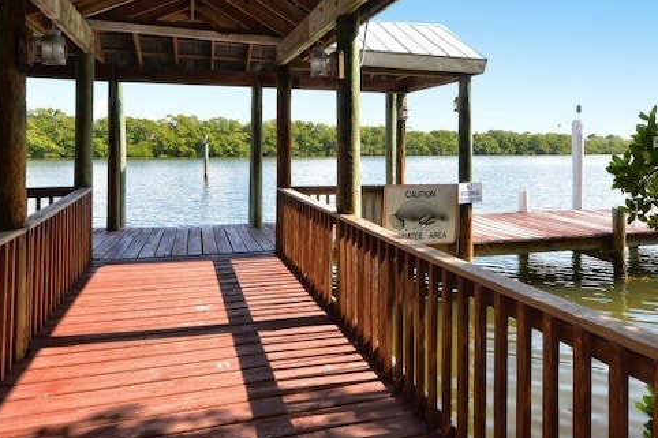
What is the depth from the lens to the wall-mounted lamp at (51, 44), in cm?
404.3
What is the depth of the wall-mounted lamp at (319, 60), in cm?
444.5
